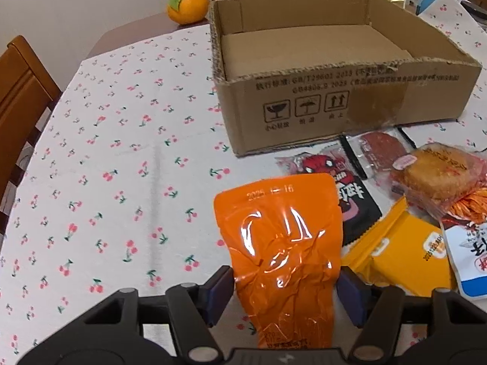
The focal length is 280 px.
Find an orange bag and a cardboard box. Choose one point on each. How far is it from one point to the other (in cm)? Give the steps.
Orange bag: at (280, 226), depth ≈ 13.7 cm
Cardboard box: at (382, 67), depth ≈ 18.9 cm
Offset in the image plane ≈ 14.1 cm
Depth offset = 18.9 - 13.7 = 5.2 cm
Total distance = √(offset in the image plane² + depth offset²) = √(14.1² + 5.2²) = 15.0 cm
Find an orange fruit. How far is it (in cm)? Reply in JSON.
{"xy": [190, 2], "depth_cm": 37.9}
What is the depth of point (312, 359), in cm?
5.8
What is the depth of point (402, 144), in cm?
24.6
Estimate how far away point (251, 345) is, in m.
0.159
